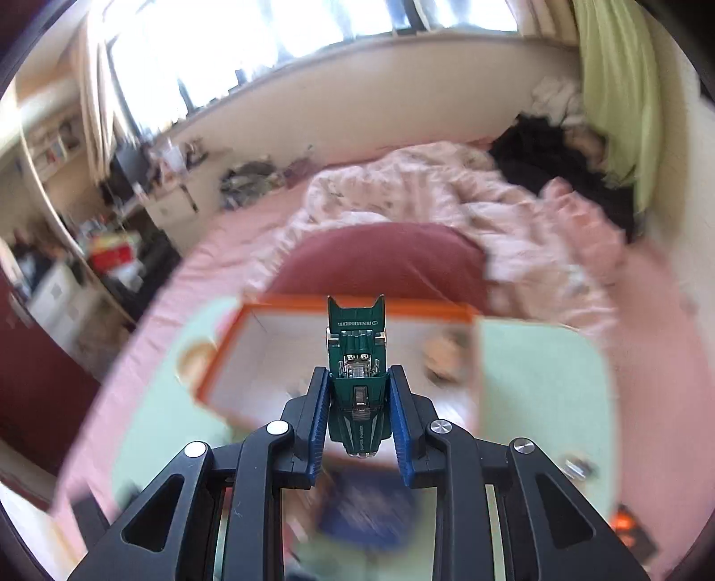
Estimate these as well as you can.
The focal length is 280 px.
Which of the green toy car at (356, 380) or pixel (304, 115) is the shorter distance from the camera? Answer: I'd say the green toy car at (356, 380).
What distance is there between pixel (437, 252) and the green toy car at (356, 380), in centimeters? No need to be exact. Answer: About 27 centimeters.
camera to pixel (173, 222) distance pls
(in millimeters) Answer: Estimated at 1187 millimeters.
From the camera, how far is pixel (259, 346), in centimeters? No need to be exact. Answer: I'd estimate 30 centimeters.
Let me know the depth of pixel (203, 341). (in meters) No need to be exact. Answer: Its depth is about 0.36 meters.
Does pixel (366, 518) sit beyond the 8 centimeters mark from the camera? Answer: yes
